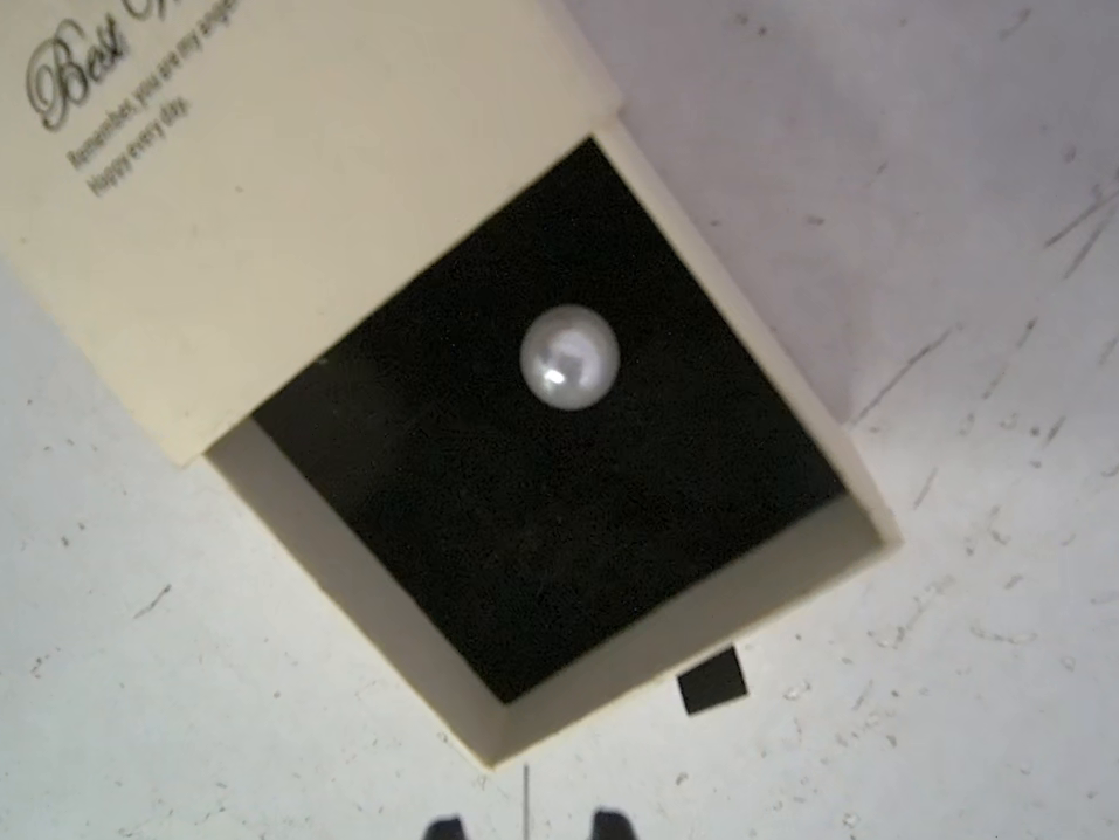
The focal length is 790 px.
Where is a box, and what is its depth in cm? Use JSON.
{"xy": [219, 50], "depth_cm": 9.6}
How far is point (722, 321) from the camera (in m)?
0.111
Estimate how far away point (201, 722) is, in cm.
18.6
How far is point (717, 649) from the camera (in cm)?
11.5
